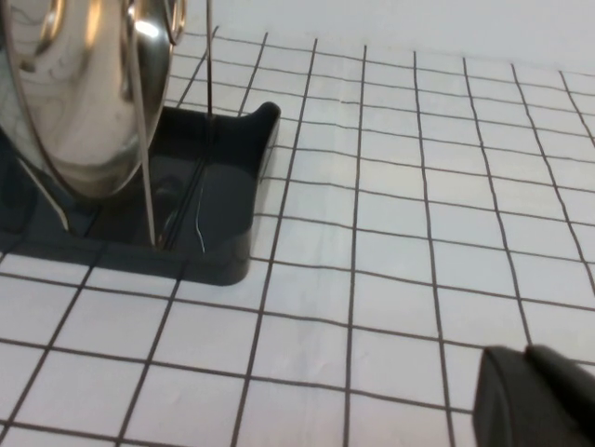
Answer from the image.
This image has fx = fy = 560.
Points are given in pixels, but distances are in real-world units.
Question: What distance separates point (274,115) from point (284,186)?
Answer: 5.1 cm

Question: What distance separates point (81,199) from point (182,272)?
Answer: 6.7 cm

Question: What distance separates point (581,147) from point (110,184)?
Answer: 37.5 cm

Question: what depth is point (81,199) at
Answer: 27.7 cm

